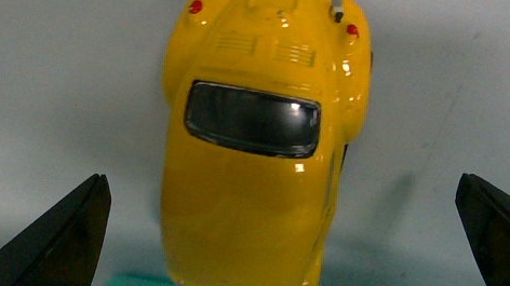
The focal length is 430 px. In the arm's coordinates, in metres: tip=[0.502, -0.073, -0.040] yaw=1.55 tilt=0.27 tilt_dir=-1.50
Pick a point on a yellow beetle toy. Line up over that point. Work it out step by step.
Yellow beetle toy: at (260, 147)
Going straight down, the gripper lands at: (275, 177)
Error right in the image ≈ 0.000 m
Error up in the image ≈ 0.024 m
Image right, in the arm's axes = (cos(yaw), sin(yaw)) = (cos(1.55), sin(1.55)) = (0.021, 1.000)
Image up, in the arm's axes = (-sin(yaw), cos(yaw)) = (-1.000, 0.021)
Move = error right × image right + error up × image up = 0.000 × (0.021, 1.000) + 0.024 × (-1.000, 0.021) = (-0.024, 0.001) m
Goal = tip + move = (0.502, -0.073) + (-0.024, 0.001) = (0.478, -0.072) m
Length of the move = √((-0.024)² + 0.001²) = 0.024 m
Lined up already (within 0.02 m)? 0.024 ≥ 0.02, so no
